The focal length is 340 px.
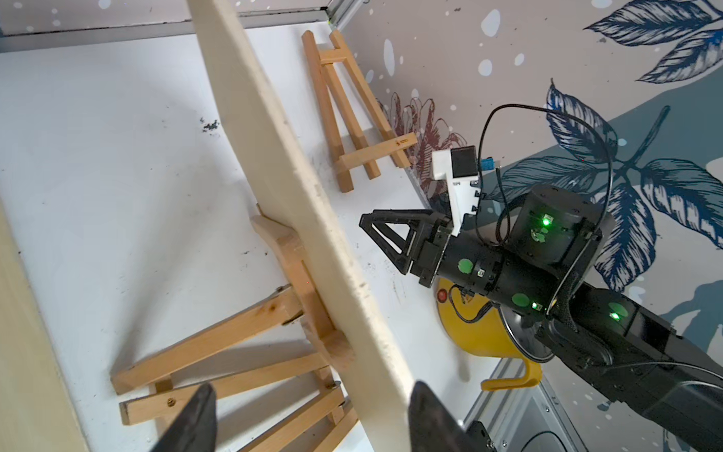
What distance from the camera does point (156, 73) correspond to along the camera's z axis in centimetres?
42.2

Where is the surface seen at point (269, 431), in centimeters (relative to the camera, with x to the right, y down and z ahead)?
(-10.3, 20.9, 38.2)

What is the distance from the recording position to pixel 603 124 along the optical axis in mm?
517

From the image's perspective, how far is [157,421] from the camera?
0.338 meters

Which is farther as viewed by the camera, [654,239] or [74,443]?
[654,239]

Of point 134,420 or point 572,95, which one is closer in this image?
point 134,420

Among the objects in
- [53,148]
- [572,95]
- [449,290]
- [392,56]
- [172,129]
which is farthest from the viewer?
[392,56]

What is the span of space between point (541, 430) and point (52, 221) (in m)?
0.851

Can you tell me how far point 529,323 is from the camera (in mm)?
403

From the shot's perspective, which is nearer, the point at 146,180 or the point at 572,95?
the point at 146,180

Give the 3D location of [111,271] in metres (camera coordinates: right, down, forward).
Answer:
(-0.271, 0.046, 0.342)

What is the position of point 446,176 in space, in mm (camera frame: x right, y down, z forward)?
(90, -52, 397)

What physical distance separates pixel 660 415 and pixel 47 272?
563 millimetres

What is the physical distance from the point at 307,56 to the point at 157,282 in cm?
42.2

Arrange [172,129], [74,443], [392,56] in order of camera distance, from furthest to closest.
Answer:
[392,56] > [172,129] > [74,443]

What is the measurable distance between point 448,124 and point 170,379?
58.4 cm

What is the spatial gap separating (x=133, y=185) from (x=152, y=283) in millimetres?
112

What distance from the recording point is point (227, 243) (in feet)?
1.418

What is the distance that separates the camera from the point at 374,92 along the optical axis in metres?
0.752

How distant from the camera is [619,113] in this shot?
0.501 m

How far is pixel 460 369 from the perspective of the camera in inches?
25.21

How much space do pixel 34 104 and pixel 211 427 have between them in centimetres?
43.8

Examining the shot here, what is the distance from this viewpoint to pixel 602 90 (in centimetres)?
50.1
